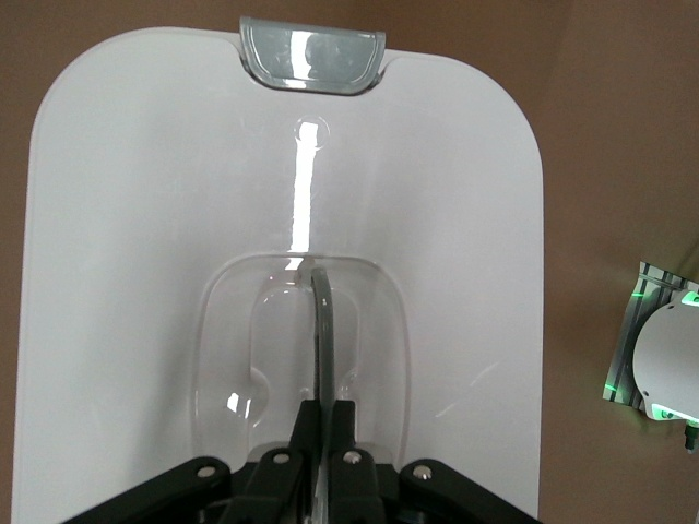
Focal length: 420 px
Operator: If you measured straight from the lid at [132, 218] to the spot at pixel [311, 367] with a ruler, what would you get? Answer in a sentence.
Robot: The segment joining the lid at [132, 218] and the spot at pixel [311, 367] has a length of 101 millimeters.
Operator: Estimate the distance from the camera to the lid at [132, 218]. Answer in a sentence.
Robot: In camera coordinates, the lid at [132, 218] has a depth of 179 millimeters.
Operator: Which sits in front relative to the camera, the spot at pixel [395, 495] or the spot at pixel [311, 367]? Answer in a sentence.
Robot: Between the spot at pixel [395, 495] and the spot at pixel [311, 367], the one closer to the camera is the spot at pixel [395, 495].
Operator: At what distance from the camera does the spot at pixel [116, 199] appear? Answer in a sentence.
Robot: The range from the camera to the spot at pixel [116, 199] is 175 millimeters.
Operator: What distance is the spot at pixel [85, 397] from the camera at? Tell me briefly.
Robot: The depth of the spot at pixel [85, 397] is 171 millimeters.
